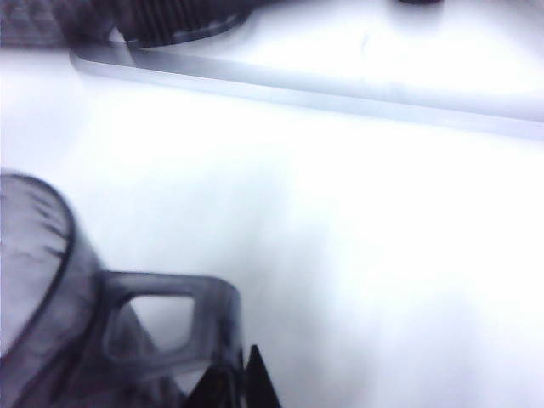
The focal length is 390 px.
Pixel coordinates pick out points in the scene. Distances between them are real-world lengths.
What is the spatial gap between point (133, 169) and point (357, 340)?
15.5 centimetres

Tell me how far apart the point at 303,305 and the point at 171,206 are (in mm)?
91

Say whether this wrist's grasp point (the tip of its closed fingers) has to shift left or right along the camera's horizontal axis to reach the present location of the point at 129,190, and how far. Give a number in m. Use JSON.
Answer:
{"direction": "left", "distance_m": 0.074}

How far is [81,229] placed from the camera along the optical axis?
20.9 cm

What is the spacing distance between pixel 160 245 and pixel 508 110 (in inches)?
7.81

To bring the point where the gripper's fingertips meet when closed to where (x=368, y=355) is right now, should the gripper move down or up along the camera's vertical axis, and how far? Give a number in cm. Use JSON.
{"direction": "down", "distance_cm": 2.4}

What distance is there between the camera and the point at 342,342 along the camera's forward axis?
158 millimetres

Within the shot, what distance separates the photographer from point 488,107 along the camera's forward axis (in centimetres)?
21.3

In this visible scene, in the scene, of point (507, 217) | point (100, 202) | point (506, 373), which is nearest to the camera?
point (506, 373)

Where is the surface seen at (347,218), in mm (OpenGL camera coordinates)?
(35, -8, -190)

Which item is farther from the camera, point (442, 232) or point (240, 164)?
point (240, 164)

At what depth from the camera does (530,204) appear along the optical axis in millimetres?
179

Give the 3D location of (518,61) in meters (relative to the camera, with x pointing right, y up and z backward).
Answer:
(0.143, 0.083, -0.229)

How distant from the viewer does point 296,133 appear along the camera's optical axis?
225mm

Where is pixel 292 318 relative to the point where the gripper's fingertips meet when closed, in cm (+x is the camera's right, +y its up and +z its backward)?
(1.6, -1.3, -7.1)

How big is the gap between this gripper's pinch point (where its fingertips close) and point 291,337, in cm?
7.1

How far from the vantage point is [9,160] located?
0.248m

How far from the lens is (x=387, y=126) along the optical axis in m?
0.216

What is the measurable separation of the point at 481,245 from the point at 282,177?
10.1cm

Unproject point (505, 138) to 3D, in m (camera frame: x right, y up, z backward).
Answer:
(0.117, 0.033, -0.199)

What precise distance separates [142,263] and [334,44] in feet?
0.611

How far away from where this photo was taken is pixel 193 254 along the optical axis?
0.630ft

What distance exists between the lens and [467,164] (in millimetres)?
195

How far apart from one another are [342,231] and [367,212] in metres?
0.016

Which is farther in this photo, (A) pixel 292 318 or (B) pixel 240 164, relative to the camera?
(B) pixel 240 164

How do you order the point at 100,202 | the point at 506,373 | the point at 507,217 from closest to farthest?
the point at 506,373 → the point at 507,217 → the point at 100,202

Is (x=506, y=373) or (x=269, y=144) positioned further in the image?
(x=269, y=144)
